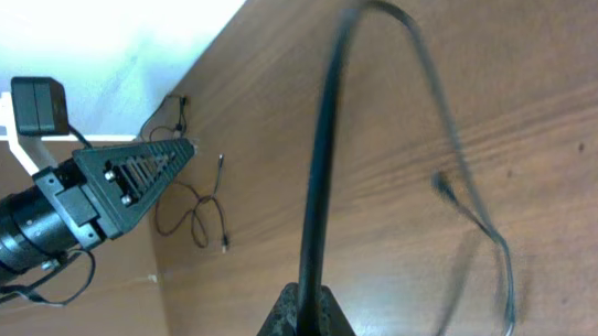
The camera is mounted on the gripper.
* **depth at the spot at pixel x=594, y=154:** 12 inches.
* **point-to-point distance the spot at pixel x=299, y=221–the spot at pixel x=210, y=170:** 11 inches.
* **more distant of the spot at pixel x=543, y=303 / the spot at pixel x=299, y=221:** The spot at pixel x=299, y=221.
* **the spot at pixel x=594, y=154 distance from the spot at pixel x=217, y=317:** 29 inches.
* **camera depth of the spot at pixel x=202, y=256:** 32 inches.
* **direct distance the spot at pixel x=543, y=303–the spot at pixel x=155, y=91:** 34 inches.
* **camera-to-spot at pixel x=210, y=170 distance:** 31 inches.
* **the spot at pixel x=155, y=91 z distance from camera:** 35 inches.
